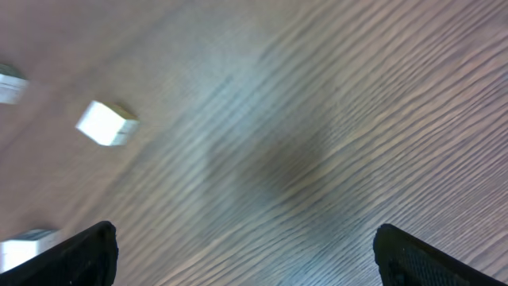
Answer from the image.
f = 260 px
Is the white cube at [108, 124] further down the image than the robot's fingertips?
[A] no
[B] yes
[A]
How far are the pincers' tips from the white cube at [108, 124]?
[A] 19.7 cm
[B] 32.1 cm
[A]
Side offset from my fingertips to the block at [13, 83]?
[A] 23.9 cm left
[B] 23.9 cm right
[A]
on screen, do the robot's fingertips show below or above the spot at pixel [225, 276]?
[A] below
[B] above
[B]
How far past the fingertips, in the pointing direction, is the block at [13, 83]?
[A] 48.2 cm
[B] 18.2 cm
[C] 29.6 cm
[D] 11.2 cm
[B]
